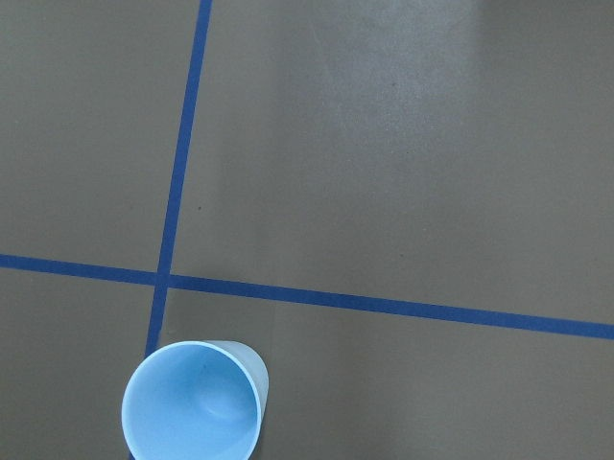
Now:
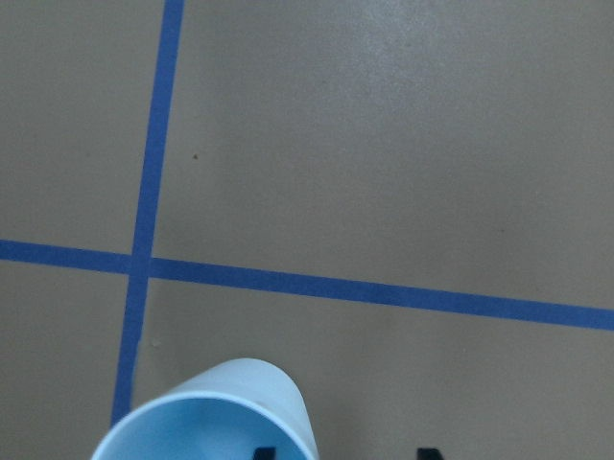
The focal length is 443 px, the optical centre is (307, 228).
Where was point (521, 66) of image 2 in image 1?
[413, 147]
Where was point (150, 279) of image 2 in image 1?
[168, 288]
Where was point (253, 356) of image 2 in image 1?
[235, 340]
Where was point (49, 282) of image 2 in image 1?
[103, 290]
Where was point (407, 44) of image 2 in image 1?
[337, 134]
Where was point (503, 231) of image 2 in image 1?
[402, 256]
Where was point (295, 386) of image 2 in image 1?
[262, 360]
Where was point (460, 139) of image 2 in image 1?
[373, 195]
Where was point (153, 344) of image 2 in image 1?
[169, 332]
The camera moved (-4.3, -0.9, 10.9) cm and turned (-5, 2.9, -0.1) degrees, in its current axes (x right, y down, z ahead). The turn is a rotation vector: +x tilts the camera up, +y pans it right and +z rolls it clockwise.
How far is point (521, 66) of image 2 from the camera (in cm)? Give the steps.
In image 1: (413, 147)
Lens distortion: small
With the camera's turn undone = (413, 147) rotated by (5, -2.9, 0.1) degrees = (392, 108)
Parallax in x = 392 - 521 = -129 px
Pixels from centre = 392 - 307 = 85 px
Depth = (focal length × move right - pixels from centre × move ahead) / parallax = (443 × (-4.3) - 85 × 10.9) / (-129) = (-1904.9 - 926.5) / (-129) = -2831.4 / (-129) = 21.9 cm
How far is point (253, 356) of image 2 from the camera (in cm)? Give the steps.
In image 1: (235, 340)
Lens distortion: small
With the camera's turn undone = (235, 340) rotated by (5, -2.9, 0.1) degrees = (213, 300)
Parallax in y = 300 - 356 = -56 px
Pixels from centre = 300 - 228 = 72 px
Depth = (focal length × move down - pixels from centre × move ahead) / parallax = (443 × (-0.9) - 72 × 10.9) / (-56) = (-398.7 - 784.8) / (-56) = -1183.5 / (-56) = 21.1 cm
